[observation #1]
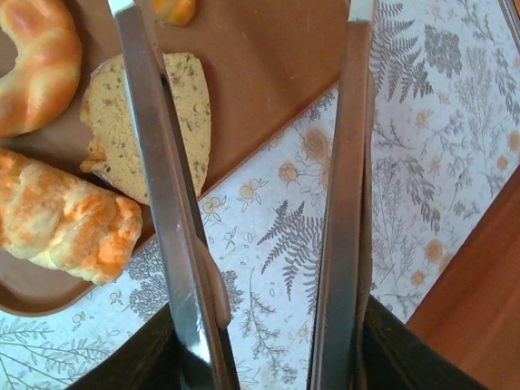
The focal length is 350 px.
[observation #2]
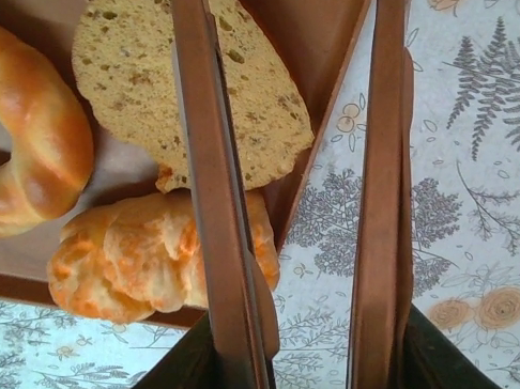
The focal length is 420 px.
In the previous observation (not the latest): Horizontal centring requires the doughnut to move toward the right.
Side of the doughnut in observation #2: left.
